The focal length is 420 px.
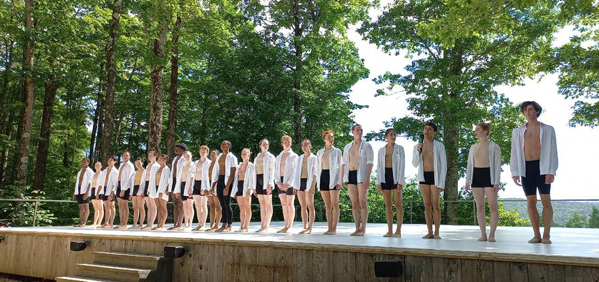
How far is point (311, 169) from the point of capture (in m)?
8.28

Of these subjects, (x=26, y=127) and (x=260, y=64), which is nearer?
(x=26, y=127)

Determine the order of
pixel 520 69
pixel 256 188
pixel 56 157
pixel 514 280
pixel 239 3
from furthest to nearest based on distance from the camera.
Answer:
pixel 56 157
pixel 239 3
pixel 520 69
pixel 256 188
pixel 514 280

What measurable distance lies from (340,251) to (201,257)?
2280mm

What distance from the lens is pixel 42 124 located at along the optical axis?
2122cm

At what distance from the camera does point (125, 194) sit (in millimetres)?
10875

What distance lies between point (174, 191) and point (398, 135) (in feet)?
44.2

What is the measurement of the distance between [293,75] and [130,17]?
27.7 ft

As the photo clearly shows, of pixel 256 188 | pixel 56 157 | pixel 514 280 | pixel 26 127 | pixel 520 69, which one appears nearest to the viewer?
pixel 514 280

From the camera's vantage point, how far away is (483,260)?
13.9ft

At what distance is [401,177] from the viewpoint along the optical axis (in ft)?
23.2

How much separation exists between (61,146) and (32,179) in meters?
3.87

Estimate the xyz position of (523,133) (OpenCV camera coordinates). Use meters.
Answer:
(3.07, -0.10, 5.82)

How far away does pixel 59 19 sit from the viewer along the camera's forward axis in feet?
50.9

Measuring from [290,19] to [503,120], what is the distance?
12309 mm

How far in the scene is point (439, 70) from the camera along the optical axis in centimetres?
2009

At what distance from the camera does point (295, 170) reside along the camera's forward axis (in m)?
8.45

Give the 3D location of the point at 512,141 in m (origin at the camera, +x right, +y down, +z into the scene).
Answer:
(3.01, 0.01, 5.99)

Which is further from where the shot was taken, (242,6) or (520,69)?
(242,6)

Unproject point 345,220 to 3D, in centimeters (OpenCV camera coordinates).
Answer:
(234, 402, 2142)

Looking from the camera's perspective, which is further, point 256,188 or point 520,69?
point 520,69

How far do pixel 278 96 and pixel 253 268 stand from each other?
1774cm

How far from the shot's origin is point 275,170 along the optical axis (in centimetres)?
880
